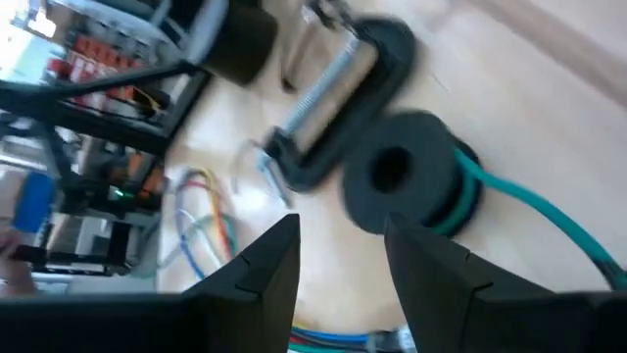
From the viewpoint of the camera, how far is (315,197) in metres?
0.248

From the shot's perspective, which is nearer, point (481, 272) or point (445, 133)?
point (481, 272)

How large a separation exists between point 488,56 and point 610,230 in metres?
0.103

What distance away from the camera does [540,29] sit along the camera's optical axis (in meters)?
0.155

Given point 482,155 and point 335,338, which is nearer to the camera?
point 482,155

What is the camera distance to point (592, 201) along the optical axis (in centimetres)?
12.2

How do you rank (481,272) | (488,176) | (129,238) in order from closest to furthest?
(481,272) < (488,176) < (129,238)

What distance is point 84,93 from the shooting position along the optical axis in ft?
1.713

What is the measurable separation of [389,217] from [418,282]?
0.026m

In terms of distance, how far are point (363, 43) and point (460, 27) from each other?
3.14 inches

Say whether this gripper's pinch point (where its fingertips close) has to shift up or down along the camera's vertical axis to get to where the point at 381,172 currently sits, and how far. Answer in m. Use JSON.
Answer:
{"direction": "up", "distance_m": 0.019}

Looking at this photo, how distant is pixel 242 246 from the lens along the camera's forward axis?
0.312m

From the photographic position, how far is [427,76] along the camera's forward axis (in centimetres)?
19.9

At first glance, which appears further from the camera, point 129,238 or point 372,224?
point 129,238

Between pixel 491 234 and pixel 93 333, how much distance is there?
0.508 feet

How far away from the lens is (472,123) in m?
0.168

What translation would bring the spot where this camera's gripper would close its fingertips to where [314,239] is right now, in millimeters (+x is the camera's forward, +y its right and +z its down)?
(126, -9, 30)

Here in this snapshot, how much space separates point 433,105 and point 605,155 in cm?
8.6

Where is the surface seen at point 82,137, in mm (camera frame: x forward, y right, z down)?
(586, -430, -67)

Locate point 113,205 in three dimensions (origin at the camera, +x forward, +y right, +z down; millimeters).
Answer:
(749, -476, 75)

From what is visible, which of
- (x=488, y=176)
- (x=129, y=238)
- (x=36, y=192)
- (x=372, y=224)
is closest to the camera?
(x=488, y=176)

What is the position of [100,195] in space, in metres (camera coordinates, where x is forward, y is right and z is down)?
(0.727, -0.492, 0.051)

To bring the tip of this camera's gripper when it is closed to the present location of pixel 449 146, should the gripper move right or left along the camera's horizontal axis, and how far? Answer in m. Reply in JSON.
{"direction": "right", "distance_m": 0.049}

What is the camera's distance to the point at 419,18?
21.9cm

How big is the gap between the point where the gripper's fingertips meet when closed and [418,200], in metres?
0.048

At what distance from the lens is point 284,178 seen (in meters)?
0.270

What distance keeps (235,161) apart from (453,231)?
0.280 metres
